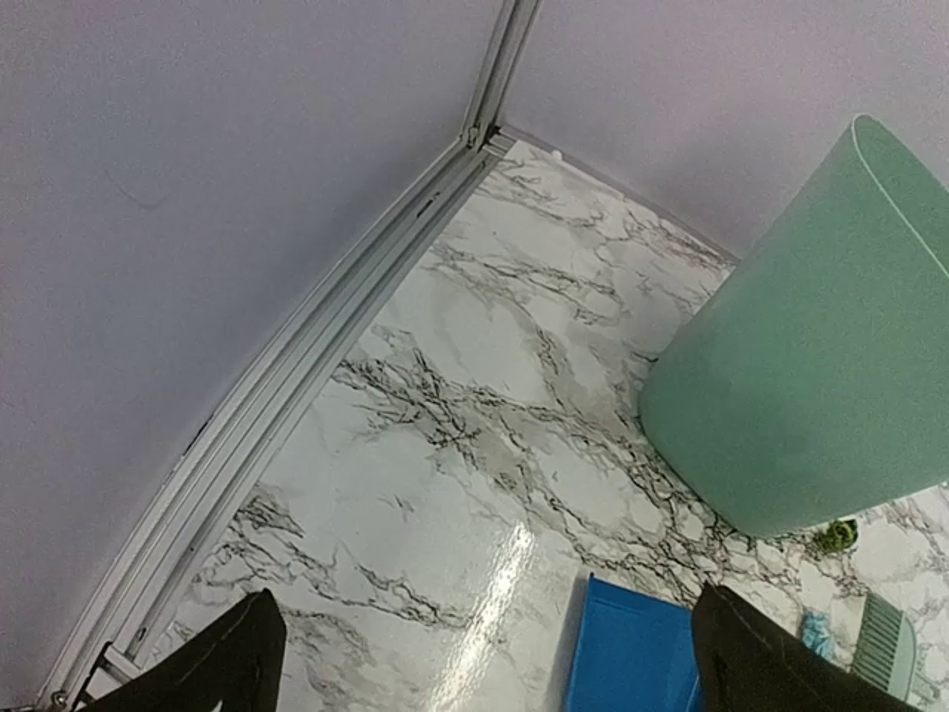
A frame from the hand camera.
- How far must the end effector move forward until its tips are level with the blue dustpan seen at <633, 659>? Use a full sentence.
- The axial distance from the jaws to the blue dustpan seen at <633, 659> is 11.8 cm.
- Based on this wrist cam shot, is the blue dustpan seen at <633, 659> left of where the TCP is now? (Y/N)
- N
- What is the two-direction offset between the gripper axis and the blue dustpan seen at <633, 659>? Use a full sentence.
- The sideways and vertical offset from the gripper's axis to the blue dustpan seen at <633, 659> is 10.0 cm right and 21.3 cm down.
